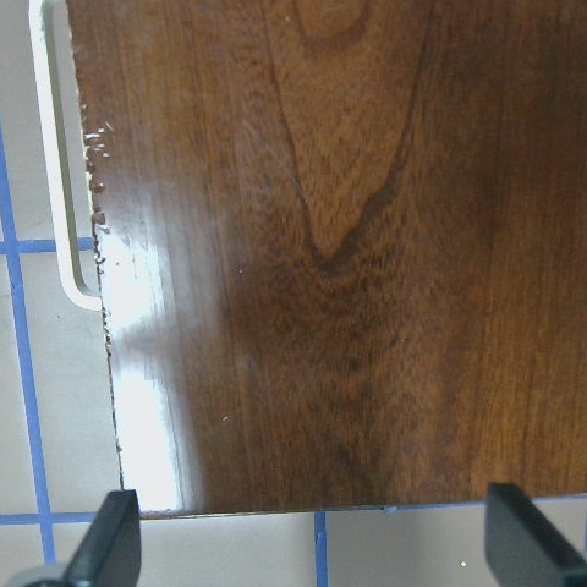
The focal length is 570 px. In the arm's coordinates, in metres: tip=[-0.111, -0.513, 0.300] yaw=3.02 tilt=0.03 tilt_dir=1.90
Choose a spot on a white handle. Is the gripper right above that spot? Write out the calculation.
White handle: pixel (66, 265)
Where the gripper would land: (289, 393)
Error right in the picture ≈ -0.116 m
Error up in the picture ≈ 0.055 m
Picture right, in the arm's axes = (cos(yaw), sin(yaw)) = (cos(3.02), sin(3.02)) = (-0.993, 0.121)
Picture up, in the arm's axes = (-sin(yaw), cos(yaw)) = (-0.121, -0.993)
Move = error right × picture right + error up × picture up = -0.116 × (-0.993, 0.121) + 0.055 × (-0.121, -0.993) = (0.109, -0.069) m
New position = tip + move = (-0.111, -0.513) + (0.109, -0.069) = (-0.002, -0.582) m
Distance to move = √(0.109² + (-0.069)²) = 0.129 m
Lined up (within 0.02 m)? 0.129 ≥ 0.02, so no
